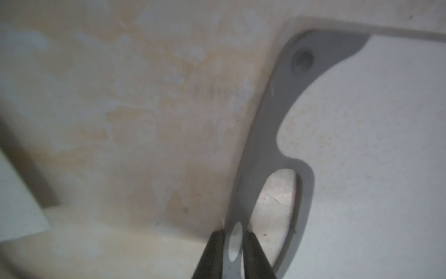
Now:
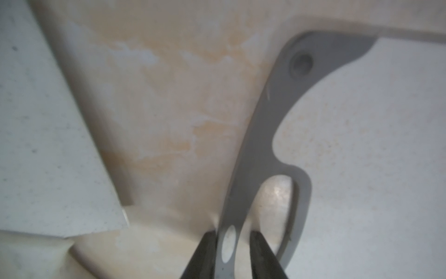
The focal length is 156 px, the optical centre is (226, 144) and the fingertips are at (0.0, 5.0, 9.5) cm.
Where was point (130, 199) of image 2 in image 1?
[56, 199]
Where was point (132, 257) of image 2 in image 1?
[75, 262]
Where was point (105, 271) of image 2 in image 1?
out of view
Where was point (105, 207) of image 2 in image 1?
[21, 209]
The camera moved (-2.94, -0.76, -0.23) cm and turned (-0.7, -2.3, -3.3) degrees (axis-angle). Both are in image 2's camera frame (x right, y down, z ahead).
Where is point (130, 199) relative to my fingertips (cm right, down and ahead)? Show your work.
In image 1: (56, 199)
Lens distortion: small
With the camera's turn undone = (56, 199) rotated by (0.7, 2.3, 3.3) degrees = (67, 185)
Shift in x = 67 - 130 = -63 px
Pixels from centre = 67 - 226 = -159 px
Depth = (focal length * move right - pixels from centre * move ahead) / shift = (156 * (-2.94) - (-159) * (-0.23)) / (-63) = (-458.64 - 36.57) / (-63) = -495.21 / (-63) = 7.9 cm
Right of the camera: about -4.9 cm
Down from the camera: about 2.6 cm
From the fingertips = (right, down, depth) - fingertips = (-4.9, 2.6, 7.9) - (0.0, 5.0, 9.5) = (-4.9, -2.4, -1.6) cm
Is that point where the fingertips would close? no
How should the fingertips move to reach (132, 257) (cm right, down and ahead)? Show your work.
In image 1: (75, 262)
Lens distortion: small
With the camera's turn undone = (75, 262) rotated by (0.7, 2.3, 3.3) degrees = (82, 246)
Shift in x = 82 - 132 = -50 px
Pixels from centre = 82 - 226 = -144 px
Depth = (focal length * move right - pixels from centre * move ahead) / shift = (156 * (-2.94) - (-144) * (-0.23)) / (-50) = (-458.64 - 33.12) / (-50) = -491.76 / (-50) = 9.8 cm
Right of the camera: about -5.9 cm
Down from the camera: about 6.6 cm
From the fingertips = (right, down, depth) - fingertips = (-5.9, 6.6, 9.8) - (0.0, 5.0, 9.5) = (-5.9, 1.6, 0.3) cm
Is that point where the fingertips would close? no
